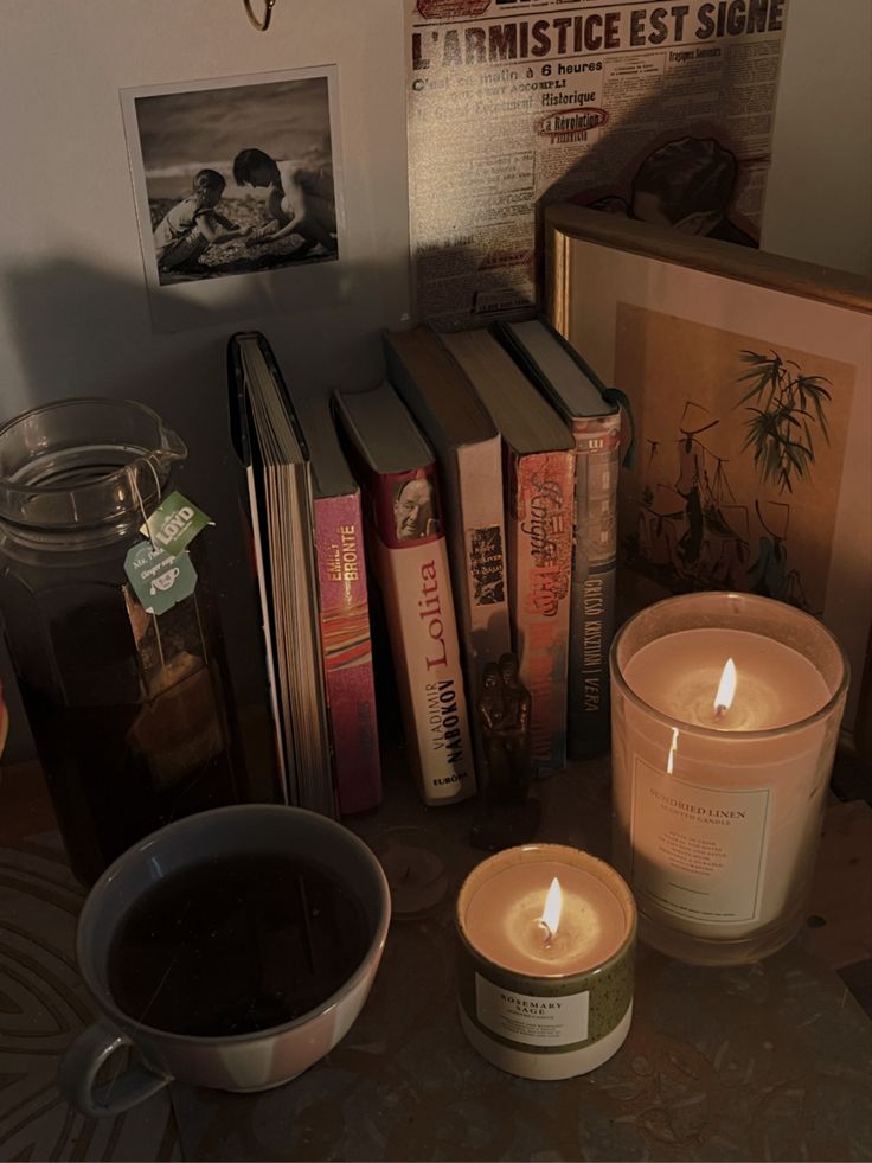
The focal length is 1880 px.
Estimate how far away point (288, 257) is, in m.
0.883
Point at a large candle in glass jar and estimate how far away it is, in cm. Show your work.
Pixel: (722, 767)
Edge pixels: (715, 963), (732, 596)
Size in pixels = √((732 - 715)² + (963 - 596)²) = 367 px
Physical size ≈ 15.7 cm
Distance from the camera = focal length × physical size / size in pixels = 1880 × 15.7 / 367 = 80.4 cm
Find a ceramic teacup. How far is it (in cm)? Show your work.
Pixel: (236, 1048)
Edge pixels: (82, 1110), (340, 825)
Size in pixels = √((340 - 82)² + (1110 - 825)²) = 384 px
Physical size ≈ 15.1 cm
Distance from the camera = focal length × physical size / size in pixels = 1880 × 15.1 / 384 = 73.9 cm
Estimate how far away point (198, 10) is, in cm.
82.2
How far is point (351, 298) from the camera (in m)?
0.905
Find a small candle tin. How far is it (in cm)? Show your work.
Pixel: (553, 994)
Edge pixels: (544, 844), (546, 1079)
Size in pixels = √((546 - 544)² + (1079 - 844)²) = 235 px
Physical size ≈ 9.5 cm
Distance from the camera = focal length × physical size / size in pixels = 1880 × 9.5 / 235 = 76.0 cm
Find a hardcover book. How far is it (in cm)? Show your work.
Pixel: (284, 567)
Edge pixels: (252, 332), (313, 809)
Size in pixels = √((313 - 252)² + (809 - 332)²) = 481 px
Physical size ≈ 21.0 cm
Distance from the camera = focal length × physical size / size in pixels = 1880 × 21.0 / 481 = 82.1 cm
